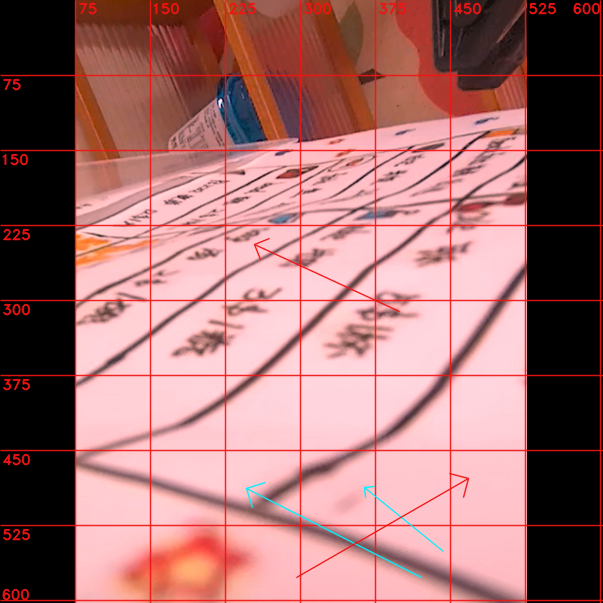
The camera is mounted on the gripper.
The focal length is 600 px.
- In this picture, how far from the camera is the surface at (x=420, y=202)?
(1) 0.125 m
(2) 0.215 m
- 1
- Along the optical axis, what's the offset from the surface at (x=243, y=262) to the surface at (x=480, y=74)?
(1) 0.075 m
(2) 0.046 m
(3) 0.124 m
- 1
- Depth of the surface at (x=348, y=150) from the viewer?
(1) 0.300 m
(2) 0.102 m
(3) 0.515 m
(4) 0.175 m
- 4
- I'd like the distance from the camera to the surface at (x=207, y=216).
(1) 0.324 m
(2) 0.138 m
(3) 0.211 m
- 2
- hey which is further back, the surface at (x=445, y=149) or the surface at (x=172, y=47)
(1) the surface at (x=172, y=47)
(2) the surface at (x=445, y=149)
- 1
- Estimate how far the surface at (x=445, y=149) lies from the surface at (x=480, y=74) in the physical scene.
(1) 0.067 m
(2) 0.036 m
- 2
